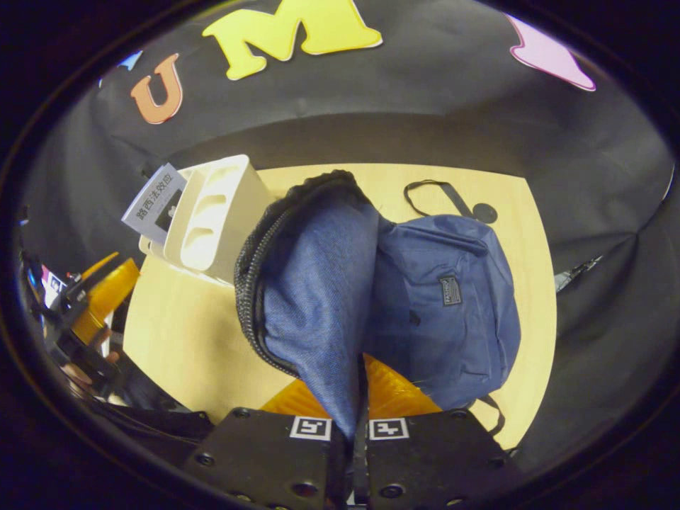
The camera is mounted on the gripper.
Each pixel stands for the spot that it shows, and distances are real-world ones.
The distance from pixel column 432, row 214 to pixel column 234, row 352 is 54.9 centimetres.
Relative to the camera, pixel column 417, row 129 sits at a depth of 40.7 centimetres.
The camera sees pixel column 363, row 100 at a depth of 36.1 centimetres.
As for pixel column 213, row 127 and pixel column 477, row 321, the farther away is pixel column 213, row 127.
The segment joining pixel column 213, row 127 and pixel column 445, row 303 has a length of 74.5 centimetres.
